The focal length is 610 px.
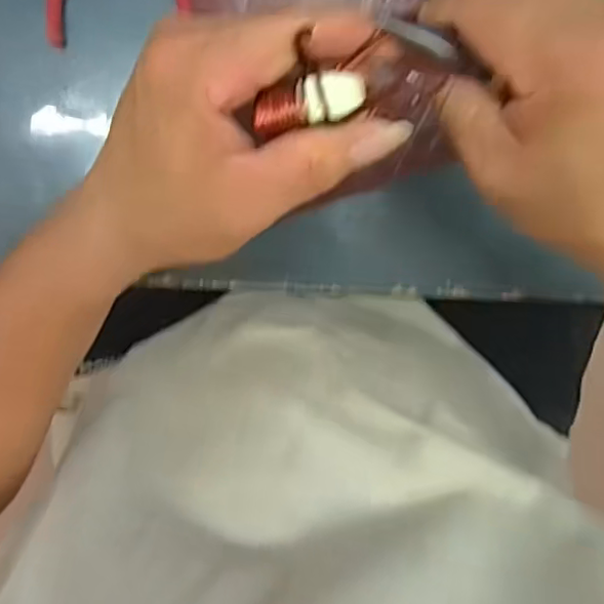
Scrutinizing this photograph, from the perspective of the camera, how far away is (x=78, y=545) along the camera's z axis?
0.904ft

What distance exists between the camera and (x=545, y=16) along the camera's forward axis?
203 mm

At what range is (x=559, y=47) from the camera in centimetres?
20.1

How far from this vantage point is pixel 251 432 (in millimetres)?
346

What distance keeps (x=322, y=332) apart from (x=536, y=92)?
23.2cm

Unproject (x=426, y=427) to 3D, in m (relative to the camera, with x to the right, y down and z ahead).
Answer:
(0.063, 0.063, 0.351)

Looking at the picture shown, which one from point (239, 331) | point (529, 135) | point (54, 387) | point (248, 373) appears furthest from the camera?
point (239, 331)

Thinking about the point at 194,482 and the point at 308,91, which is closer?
the point at 308,91

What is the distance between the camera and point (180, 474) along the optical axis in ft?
1.063

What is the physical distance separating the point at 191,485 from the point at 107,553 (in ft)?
0.180

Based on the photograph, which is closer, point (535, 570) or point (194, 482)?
point (535, 570)

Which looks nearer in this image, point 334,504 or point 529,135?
point 529,135

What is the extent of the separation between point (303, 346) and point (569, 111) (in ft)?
0.764

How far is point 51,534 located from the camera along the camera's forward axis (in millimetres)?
280

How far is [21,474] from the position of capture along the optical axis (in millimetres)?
334

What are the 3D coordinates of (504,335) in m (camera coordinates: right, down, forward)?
(0.189, 0.027, 0.631)

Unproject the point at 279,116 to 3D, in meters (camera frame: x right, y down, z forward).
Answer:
(-0.008, -0.065, 0.206)

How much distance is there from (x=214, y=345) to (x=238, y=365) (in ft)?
0.102

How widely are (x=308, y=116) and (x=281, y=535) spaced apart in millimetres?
189

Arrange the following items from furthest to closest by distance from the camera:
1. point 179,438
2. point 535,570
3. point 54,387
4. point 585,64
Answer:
point 179,438, point 54,387, point 535,570, point 585,64

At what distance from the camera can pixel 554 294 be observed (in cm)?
39.2

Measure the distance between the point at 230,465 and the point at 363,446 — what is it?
69 mm

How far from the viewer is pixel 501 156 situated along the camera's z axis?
23.6cm
